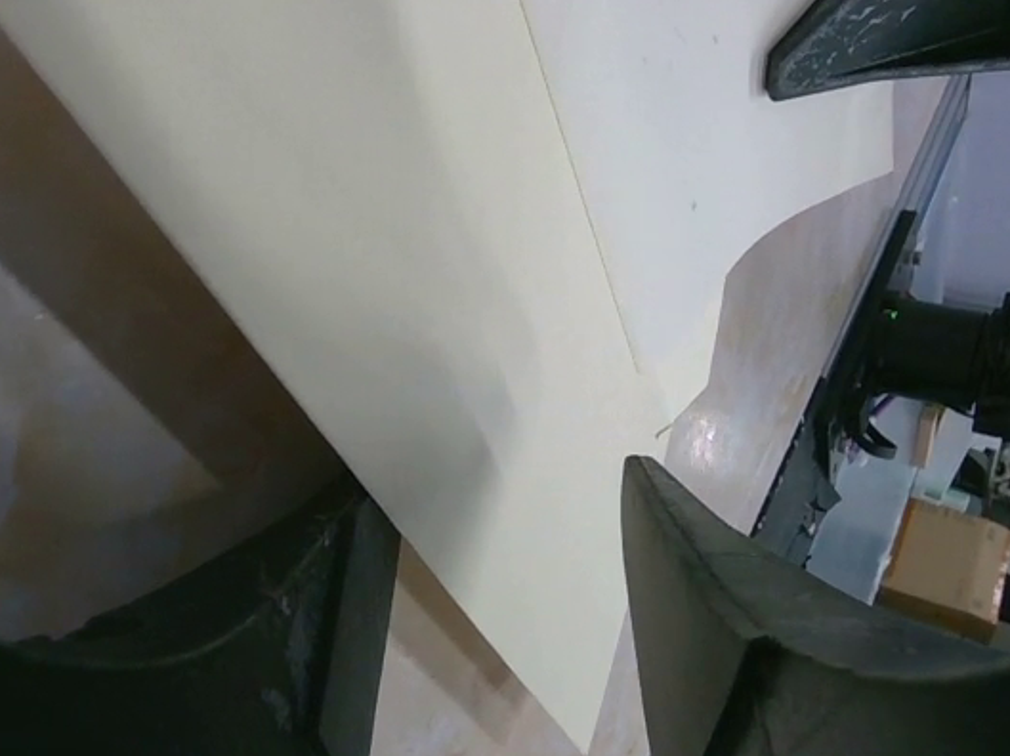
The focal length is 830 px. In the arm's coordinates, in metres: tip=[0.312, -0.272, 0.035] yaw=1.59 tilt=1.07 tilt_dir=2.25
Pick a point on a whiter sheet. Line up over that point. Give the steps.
Whiter sheet: pixel (285, 54)
Where the gripper would land: (431, 455)
Error right in the picture: about -0.033 m
Error up in the picture: about 0.071 m
Picture right, in the arm's axes = (cos(yaw), sin(yaw)) = (cos(1.59), sin(1.59)) = (-0.019, 1.000)
Picture up, in the arm's axes = (-sin(yaw), cos(yaw)) = (-1.000, -0.019)
Move = error right * picture right + error up * picture up = -0.033 * (-0.019, 1.000) + 0.071 * (-1.000, -0.019) = (-0.070, -0.034) m
New position = tip + move = (0.312, -0.272) + (-0.070, -0.034) = (0.242, -0.306) m
Length of the move = sqrt((-0.070)^2 + (-0.034)^2) = 0.078 m
Already lined up (within 0.02 m)? 0.078 >= 0.02, so no
